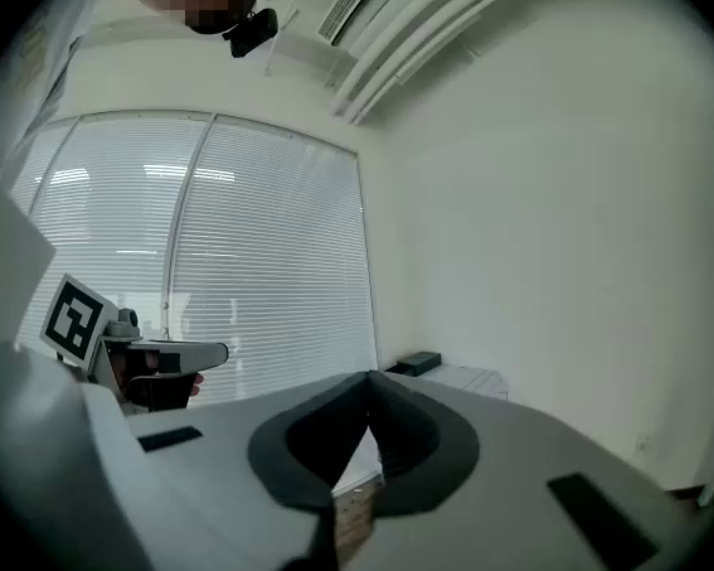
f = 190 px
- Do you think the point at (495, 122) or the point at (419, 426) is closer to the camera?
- the point at (419, 426)
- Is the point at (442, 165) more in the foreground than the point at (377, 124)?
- yes
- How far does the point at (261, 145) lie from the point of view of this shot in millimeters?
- 965 millimeters
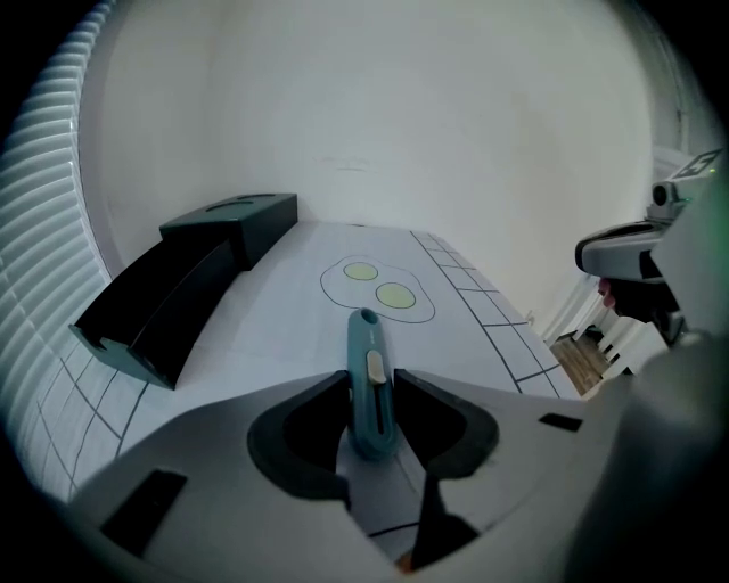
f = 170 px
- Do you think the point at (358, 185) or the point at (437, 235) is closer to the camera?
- the point at (358, 185)
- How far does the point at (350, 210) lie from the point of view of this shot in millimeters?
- 378 millimeters
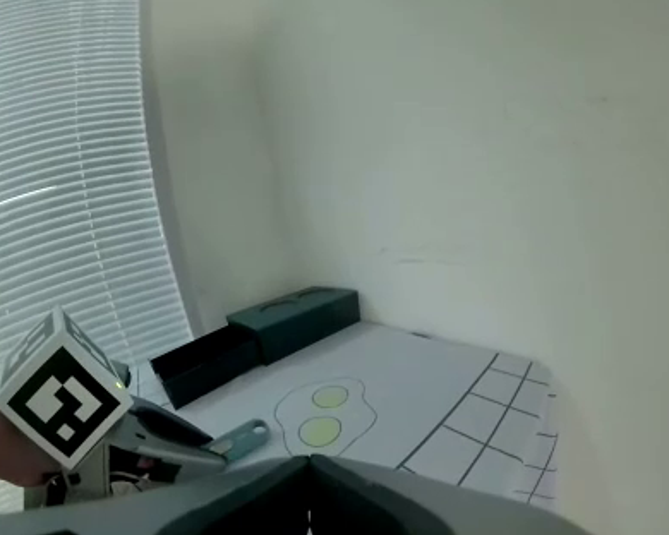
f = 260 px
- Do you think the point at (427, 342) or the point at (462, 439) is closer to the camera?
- the point at (462, 439)
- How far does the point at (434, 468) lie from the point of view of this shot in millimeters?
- 171 millimeters
